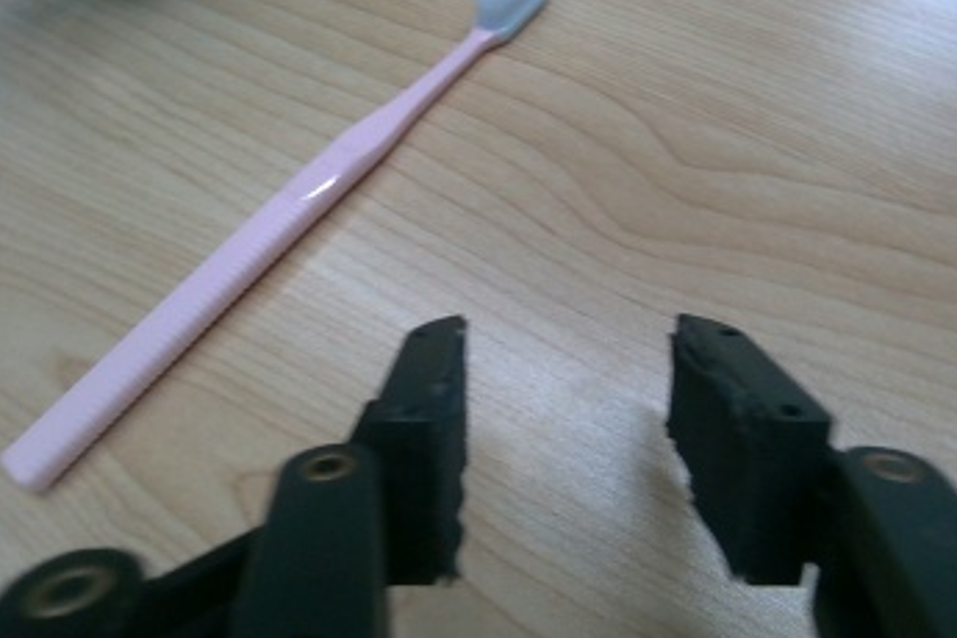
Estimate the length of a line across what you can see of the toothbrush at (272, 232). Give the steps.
Physical span: about 1.1 cm
Edge pixels: (256, 215), (287, 247)
Span in the image = sqrt((287 - 256)^2 + (247 - 215)^2) = 45 px
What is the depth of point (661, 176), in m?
0.152
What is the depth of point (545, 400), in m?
0.130
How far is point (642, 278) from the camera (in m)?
0.141
